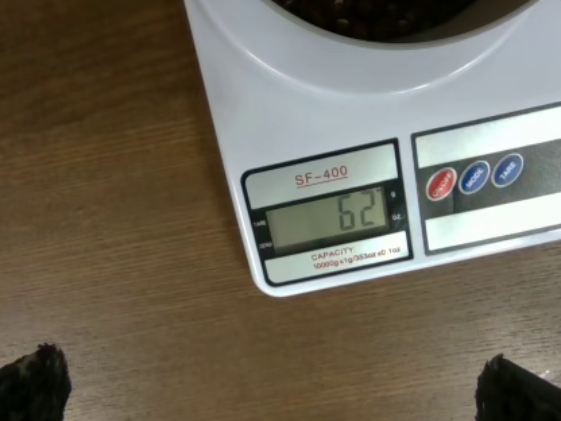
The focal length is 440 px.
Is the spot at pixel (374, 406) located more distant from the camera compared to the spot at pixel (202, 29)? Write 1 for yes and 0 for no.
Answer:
1
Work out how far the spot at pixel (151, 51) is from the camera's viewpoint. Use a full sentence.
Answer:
The spot at pixel (151, 51) lies at roughly 20.3 centimetres from the camera.
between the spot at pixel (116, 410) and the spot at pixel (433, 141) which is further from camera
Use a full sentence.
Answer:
When the spot at pixel (116, 410) and the spot at pixel (433, 141) are compared by camera distance, the farther is the spot at pixel (116, 410).
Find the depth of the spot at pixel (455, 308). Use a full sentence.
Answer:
The distance between the lens and the spot at pixel (455, 308) is 21.8 centimetres.
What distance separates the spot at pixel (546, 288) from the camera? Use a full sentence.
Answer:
Measured from the camera, the spot at pixel (546, 288) is 21.5 centimetres away.
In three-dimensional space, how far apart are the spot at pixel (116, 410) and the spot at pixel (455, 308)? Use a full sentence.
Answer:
The spot at pixel (455, 308) lies at a distance from the spot at pixel (116, 410) of about 18.7 centimetres.
